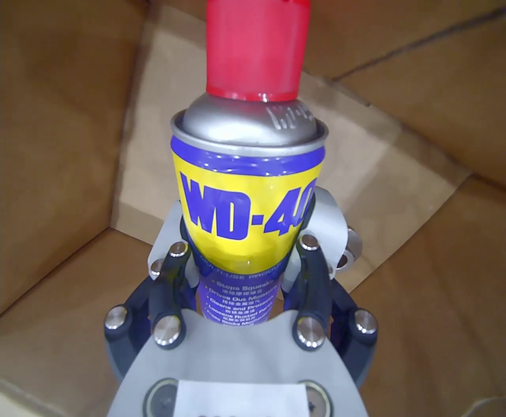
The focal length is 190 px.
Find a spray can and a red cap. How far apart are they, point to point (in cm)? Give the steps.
Spray can: pixel (246, 145), depth ≈ 5.9 cm
Red cap: pixel (255, 39), depth ≈ 5.2 cm
Offset across the image ≈ 2.9 cm
Depth offset = 5.9 - 5.2 = 0.7 cm
Distance = √(offset across the image² + depth offset²) = √(2.9² + 0.7²) = 3.0 cm
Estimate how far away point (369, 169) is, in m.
0.156
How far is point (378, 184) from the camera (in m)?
0.160
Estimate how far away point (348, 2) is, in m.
0.060
